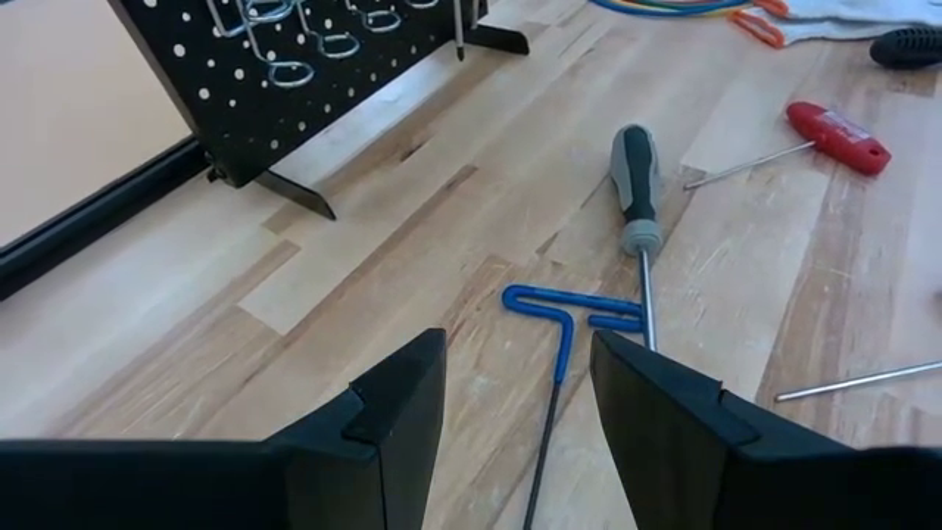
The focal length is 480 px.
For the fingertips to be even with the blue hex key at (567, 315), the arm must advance 6 inches.
